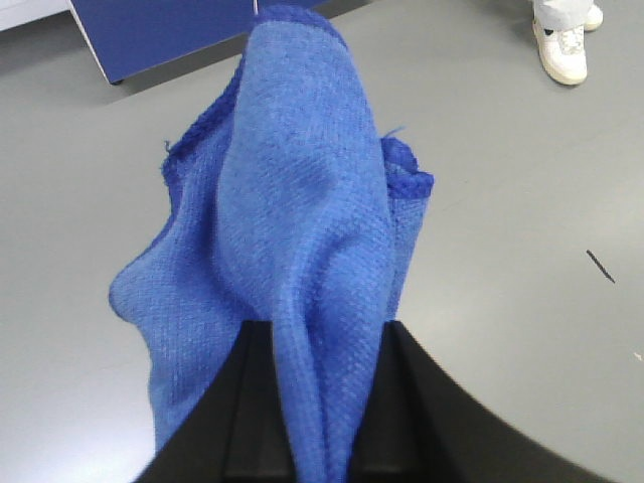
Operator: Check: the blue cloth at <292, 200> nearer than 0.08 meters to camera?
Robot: no
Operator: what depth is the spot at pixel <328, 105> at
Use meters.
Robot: roughly 0.12 meters
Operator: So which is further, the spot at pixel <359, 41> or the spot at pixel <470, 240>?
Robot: the spot at pixel <359, 41>
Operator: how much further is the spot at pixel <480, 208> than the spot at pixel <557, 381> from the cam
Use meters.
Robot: roughly 0.19 meters
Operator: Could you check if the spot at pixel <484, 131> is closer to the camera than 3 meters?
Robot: yes
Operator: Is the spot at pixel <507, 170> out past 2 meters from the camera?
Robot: no
